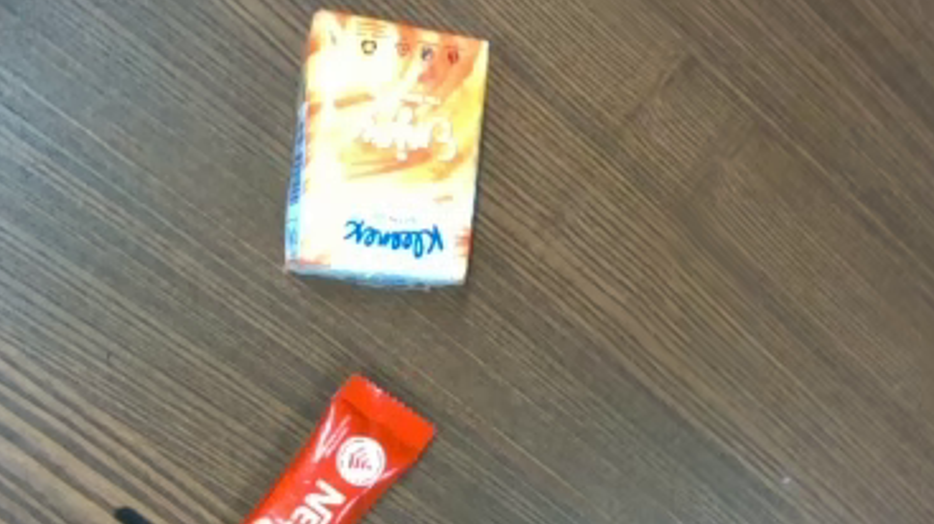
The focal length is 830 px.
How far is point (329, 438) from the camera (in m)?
0.258
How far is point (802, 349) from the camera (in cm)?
31.1
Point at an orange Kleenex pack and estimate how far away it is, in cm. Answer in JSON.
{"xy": [390, 108], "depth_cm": 23.9}
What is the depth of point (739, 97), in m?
0.299
